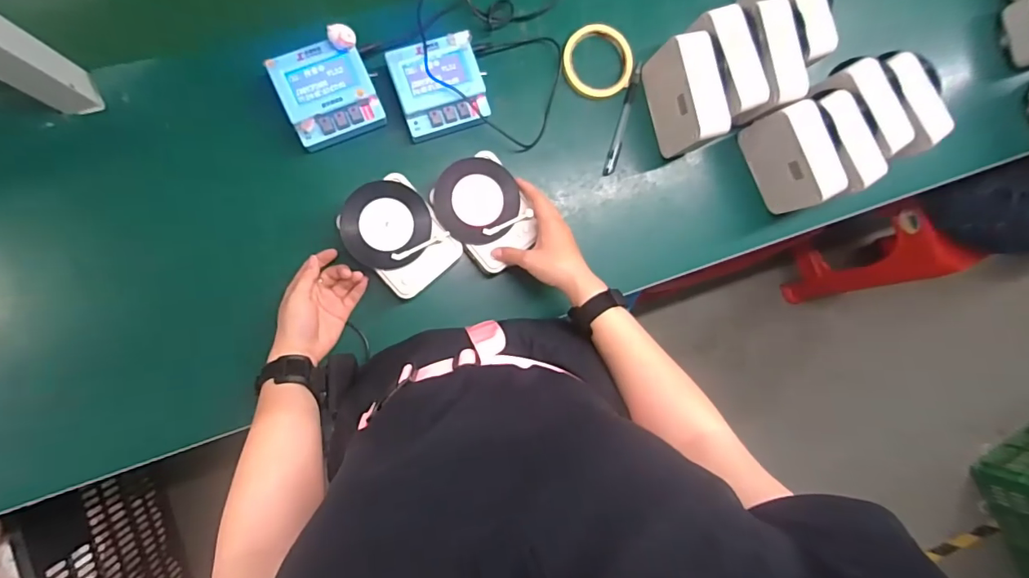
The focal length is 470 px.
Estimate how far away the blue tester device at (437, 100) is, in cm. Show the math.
Opposite edges: (427, 41), (454, 130)
Actual size parallel to the image plane: about 11.5 cm
Apparent size = sqrt((454 - 427)^2 + (130 - 41)^2) = 93 px
Depth = focal length * actual size / apparent size = 470 * 11.5 / 93 = 58.1 cm
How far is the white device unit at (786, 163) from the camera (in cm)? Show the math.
Opposite edges: (774, 112), (814, 205)
Actual size parallel to the image plane: about 13.5 cm
Apparent size = sqrt((814 - 774)^2 + (205 - 112)^2) = 101 px
Depth = focal length * actual size / apparent size = 470 * 13.5 / 101 = 62.8 cm
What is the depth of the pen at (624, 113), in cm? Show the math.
Opposite edges: (639, 64), (607, 175)
Actual size parallel to the image plane: about 15.6 cm
Apparent size = sqrt((639 - 607)^2 + (175 - 64)^2) = 116 px
Depth = focal length * actual size / apparent size = 470 * 15.6 / 116 = 63.2 cm
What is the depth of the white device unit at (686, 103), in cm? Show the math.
Opposite edges: (670, 38), (698, 147)
Actual size parallel to the image plane: about 14.4 cm
Apparent size = sqrt((698 - 670)^2 + (147 - 38)^2) = 113 px
Depth = focal length * actual size / apparent size = 470 * 14.4 / 113 = 59.9 cm
